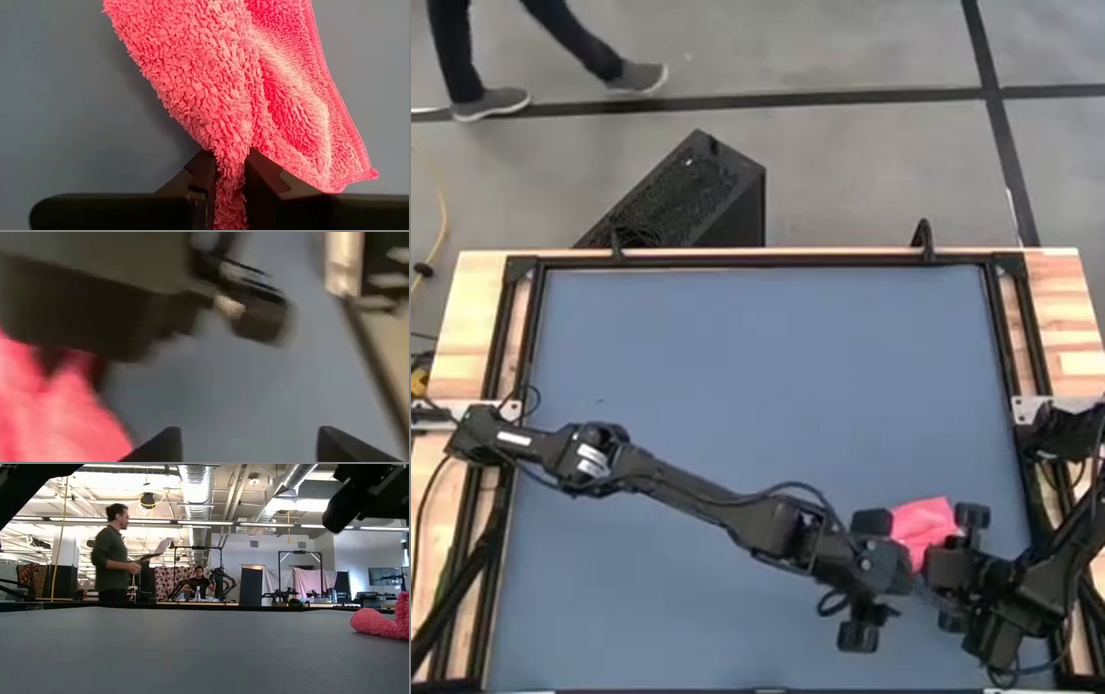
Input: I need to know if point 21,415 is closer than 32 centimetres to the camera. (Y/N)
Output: Y.
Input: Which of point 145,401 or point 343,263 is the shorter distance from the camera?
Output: Point 145,401.
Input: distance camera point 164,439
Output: 9.4 centimetres.
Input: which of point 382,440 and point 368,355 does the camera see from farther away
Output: Point 368,355.
